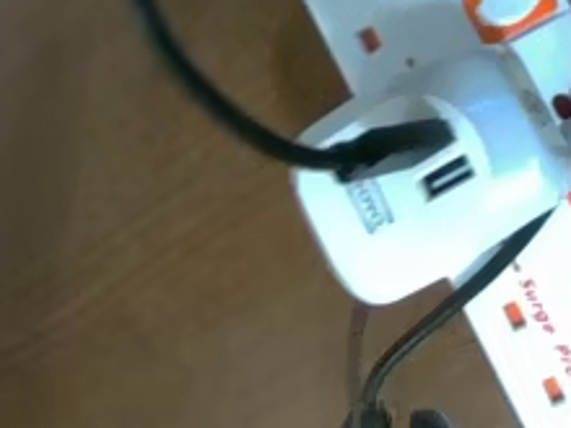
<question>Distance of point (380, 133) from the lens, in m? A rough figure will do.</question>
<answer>~0.20m</answer>
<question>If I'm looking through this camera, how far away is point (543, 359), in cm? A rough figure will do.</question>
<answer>~22cm</answer>
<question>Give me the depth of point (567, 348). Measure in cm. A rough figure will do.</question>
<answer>~22cm</answer>
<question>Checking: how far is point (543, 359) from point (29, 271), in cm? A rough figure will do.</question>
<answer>~22cm</answer>
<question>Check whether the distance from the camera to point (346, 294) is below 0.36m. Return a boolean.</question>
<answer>True</answer>
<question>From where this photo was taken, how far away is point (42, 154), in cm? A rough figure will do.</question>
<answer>~35cm</answer>
